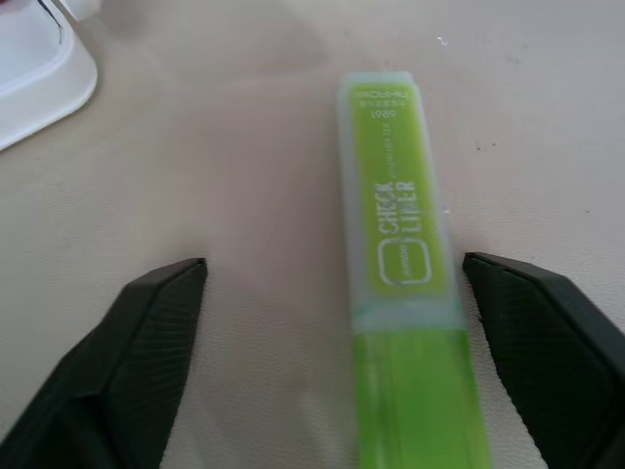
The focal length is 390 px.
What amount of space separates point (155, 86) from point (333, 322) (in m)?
0.100

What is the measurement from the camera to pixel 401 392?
0.075 metres

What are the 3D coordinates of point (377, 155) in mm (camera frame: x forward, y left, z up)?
(100, -18, 20)

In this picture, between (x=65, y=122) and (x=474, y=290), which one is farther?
(x=65, y=122)

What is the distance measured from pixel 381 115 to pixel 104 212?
8.4 centimetres

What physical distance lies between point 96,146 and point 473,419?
128mm

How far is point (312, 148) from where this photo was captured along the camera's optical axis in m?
0.121

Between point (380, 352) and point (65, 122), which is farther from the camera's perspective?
point (65, 122)

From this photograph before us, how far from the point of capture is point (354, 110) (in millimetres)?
107

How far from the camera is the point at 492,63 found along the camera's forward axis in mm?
135

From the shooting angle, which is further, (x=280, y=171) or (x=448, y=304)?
(x=280, y=171)

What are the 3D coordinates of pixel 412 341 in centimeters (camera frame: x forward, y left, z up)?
(8.2, -2.2, -2.3)

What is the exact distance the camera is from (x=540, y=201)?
11.1 cm

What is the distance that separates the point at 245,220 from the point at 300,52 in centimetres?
7.1

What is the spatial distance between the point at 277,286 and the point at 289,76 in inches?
3.03

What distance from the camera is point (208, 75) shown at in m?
0.133

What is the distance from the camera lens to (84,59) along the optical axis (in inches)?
4.81

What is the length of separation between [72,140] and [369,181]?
0.314ft

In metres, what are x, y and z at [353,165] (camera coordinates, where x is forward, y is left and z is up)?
(0.100, -0.012, 0.018)

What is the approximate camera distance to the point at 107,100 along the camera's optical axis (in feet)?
0.421

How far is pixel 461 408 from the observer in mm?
76
